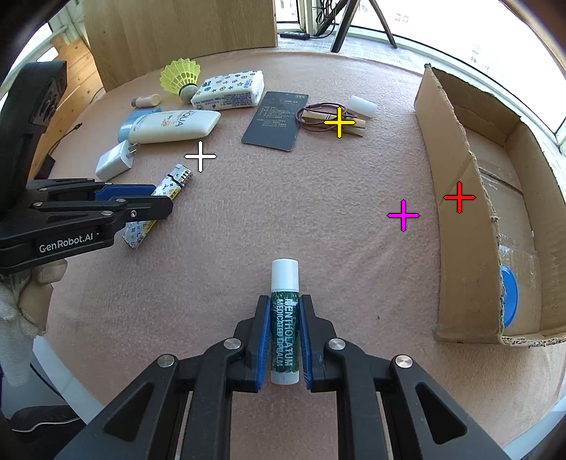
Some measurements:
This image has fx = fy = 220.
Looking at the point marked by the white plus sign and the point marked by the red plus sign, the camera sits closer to the point marked by the red plus sign.
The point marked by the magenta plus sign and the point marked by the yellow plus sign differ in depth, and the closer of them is the point marked by the magenta plus sign.
